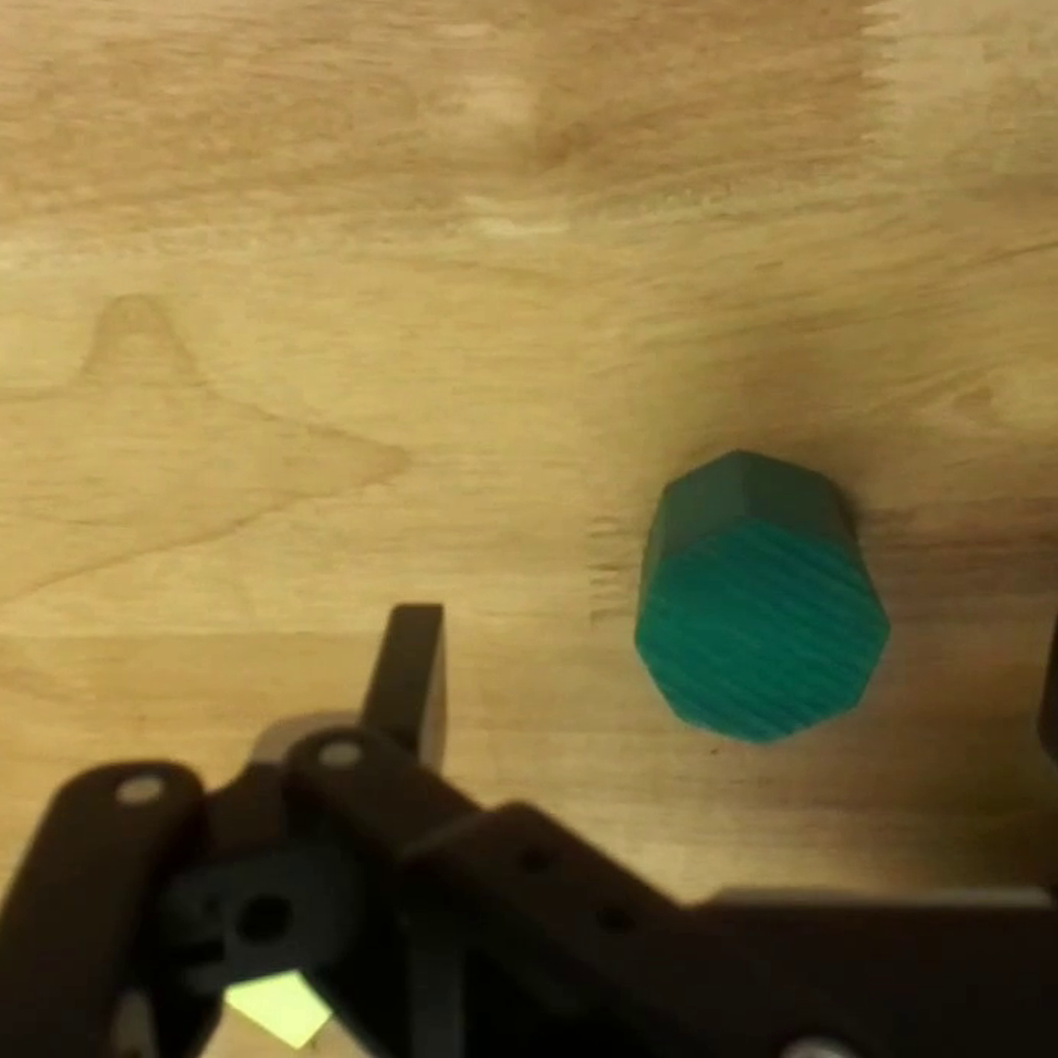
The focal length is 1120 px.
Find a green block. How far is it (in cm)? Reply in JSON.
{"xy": [763, 630], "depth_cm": 17.6}
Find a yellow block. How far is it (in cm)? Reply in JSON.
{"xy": [279, 1009], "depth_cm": 23.0}
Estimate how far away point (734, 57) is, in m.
0.18
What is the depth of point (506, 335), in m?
0.20
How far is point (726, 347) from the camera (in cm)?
20.0
